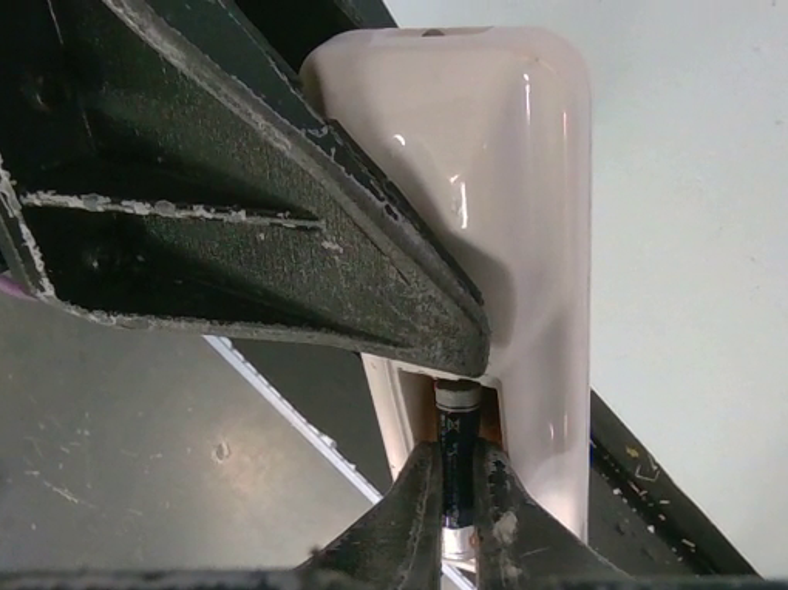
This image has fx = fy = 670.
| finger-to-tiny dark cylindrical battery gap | 2.2 cm. |
